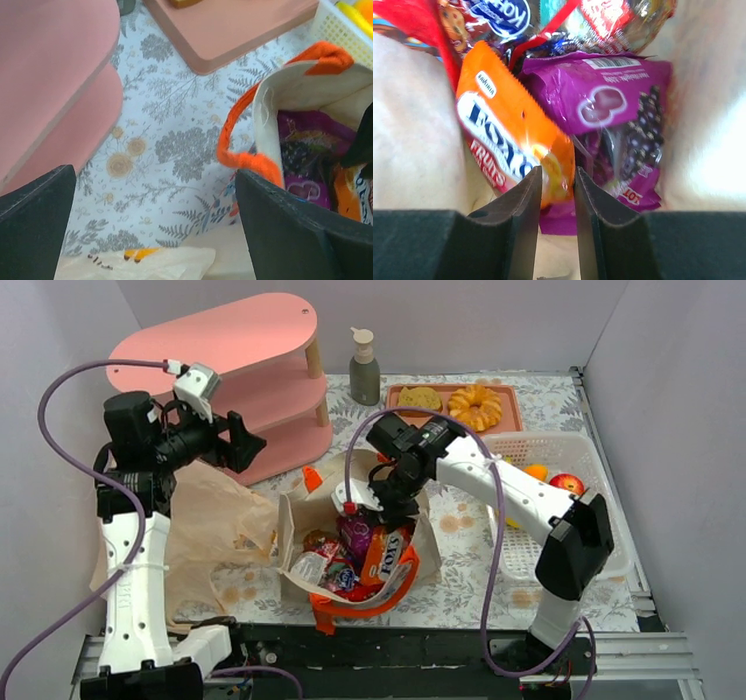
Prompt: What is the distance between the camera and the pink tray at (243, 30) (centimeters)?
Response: 59.2

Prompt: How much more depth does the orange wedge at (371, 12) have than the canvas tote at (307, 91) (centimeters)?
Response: 24.2

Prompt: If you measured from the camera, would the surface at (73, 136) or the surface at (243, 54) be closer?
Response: surface at (73, 136)

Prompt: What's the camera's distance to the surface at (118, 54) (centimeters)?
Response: 55.1

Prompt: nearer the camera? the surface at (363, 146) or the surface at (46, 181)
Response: surface at (46, 181)

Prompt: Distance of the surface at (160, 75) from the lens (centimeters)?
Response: 54.8

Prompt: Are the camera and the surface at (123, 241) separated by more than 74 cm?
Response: no

